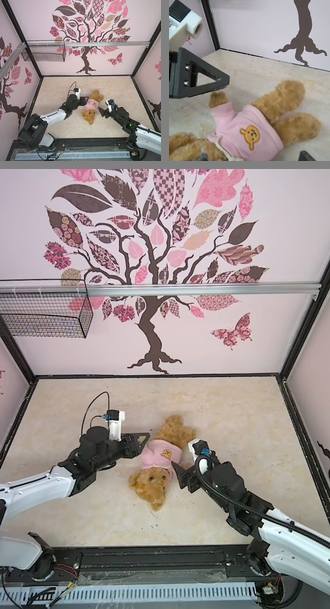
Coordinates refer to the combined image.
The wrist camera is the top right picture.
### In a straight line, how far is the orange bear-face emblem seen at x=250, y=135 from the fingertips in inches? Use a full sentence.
The straight-line distance between the gripper tips and the orange bear-face emblem seen at x=250, y=135 is 4.4 inches.

